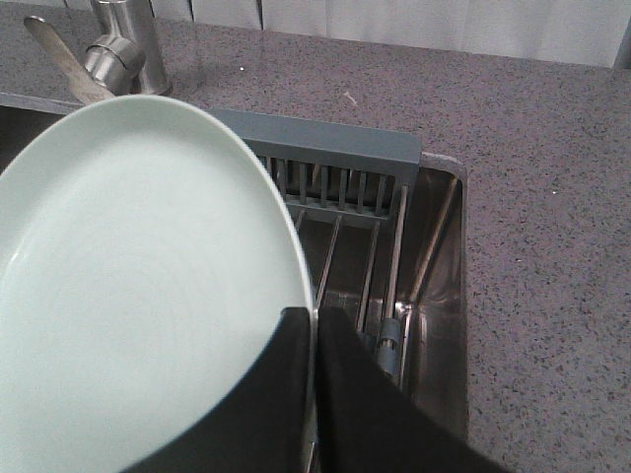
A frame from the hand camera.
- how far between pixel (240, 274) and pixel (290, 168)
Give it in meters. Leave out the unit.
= 0.277
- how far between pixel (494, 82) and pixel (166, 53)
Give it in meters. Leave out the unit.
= 0.333
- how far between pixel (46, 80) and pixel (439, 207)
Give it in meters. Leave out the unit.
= 0.396
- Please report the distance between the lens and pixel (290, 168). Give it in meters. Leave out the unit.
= 0.431
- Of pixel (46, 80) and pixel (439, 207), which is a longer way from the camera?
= pixel (46, 80)
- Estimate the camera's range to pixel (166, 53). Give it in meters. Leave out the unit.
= 0.517
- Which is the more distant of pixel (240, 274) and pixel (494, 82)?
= pixel (494, 82)
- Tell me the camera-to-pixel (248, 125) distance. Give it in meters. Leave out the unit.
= 0.426
